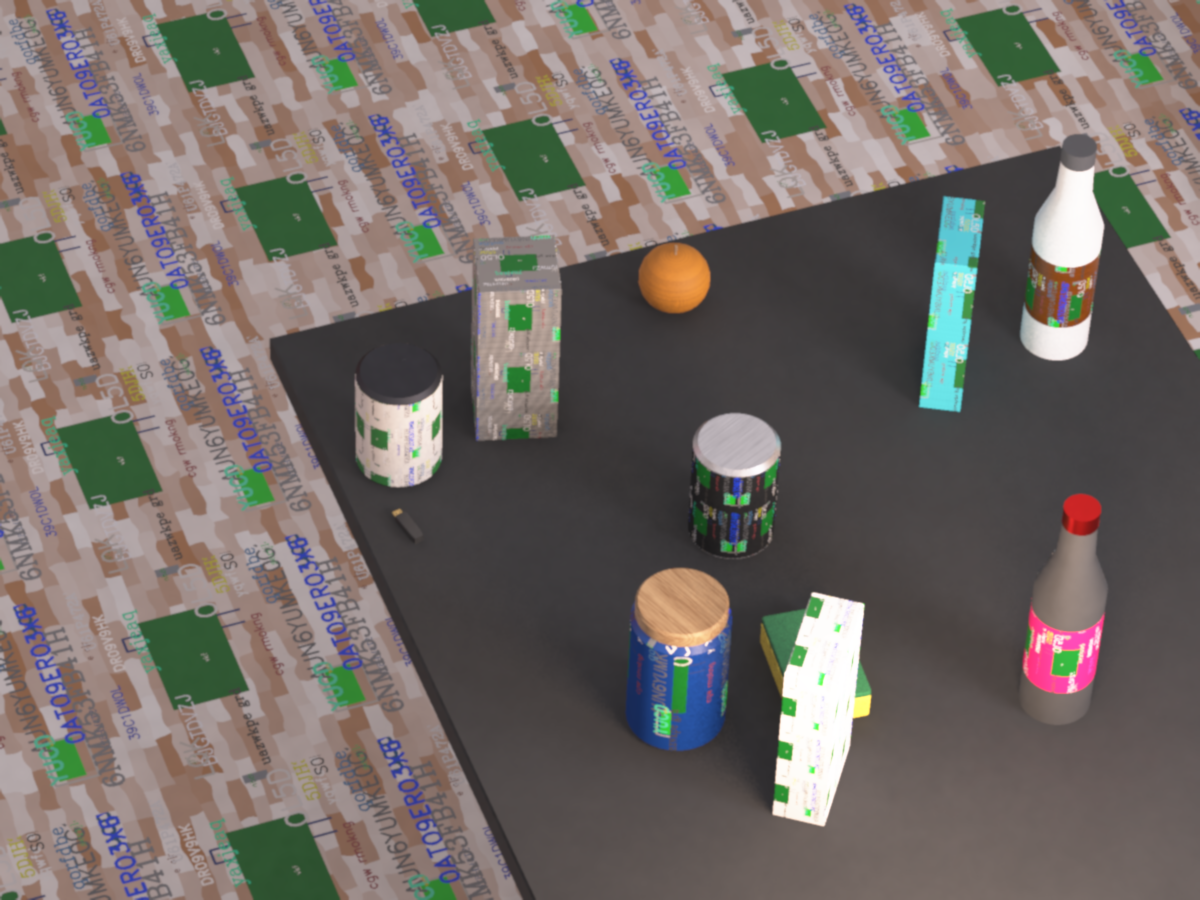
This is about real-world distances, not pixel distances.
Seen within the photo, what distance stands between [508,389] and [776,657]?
35.6 cm

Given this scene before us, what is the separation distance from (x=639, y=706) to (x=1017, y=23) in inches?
71.38

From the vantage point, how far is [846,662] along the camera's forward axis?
382.2cm

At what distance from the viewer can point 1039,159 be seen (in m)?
4.481

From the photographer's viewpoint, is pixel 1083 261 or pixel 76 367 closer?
pixel 1083 261

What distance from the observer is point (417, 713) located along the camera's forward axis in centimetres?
480.9

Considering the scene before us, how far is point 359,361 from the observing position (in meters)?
4.123

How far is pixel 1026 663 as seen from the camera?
3980mm

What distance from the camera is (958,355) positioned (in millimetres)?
4202

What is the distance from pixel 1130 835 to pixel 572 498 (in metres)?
0.582

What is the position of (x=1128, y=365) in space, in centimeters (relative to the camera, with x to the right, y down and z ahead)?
(47.0, -7.5, 429.8)

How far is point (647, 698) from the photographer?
3.930 meters

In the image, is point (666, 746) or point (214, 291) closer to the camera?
point (666, 746)

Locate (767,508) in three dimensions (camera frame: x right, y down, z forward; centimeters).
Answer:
(14.2, 4.9, 409.0)

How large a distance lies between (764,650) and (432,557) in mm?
298

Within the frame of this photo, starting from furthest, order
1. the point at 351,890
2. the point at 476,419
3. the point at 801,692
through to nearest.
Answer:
the point at 351,890
the point at 476,419
the point at 801,692

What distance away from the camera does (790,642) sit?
4017 millimetres
